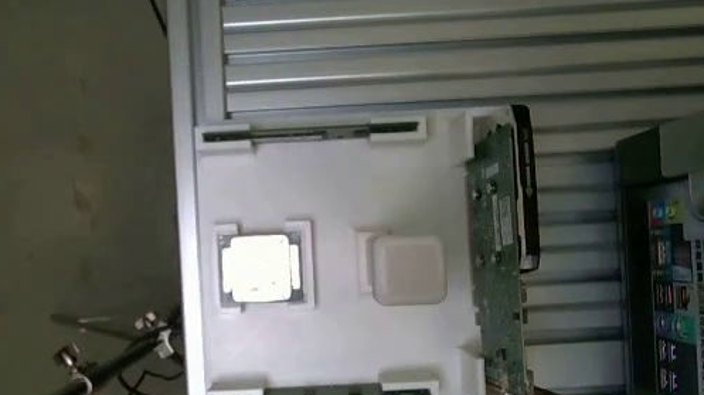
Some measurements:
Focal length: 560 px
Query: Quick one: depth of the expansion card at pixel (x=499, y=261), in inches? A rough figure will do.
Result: 12 in
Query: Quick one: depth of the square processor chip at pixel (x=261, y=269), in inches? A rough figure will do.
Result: 14 in
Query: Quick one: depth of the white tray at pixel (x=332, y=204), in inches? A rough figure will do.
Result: 15 in
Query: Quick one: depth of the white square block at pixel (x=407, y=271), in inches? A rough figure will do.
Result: 9 in
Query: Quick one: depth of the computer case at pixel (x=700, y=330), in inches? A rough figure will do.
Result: 12 in
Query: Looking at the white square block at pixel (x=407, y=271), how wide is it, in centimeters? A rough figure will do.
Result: 3 cm
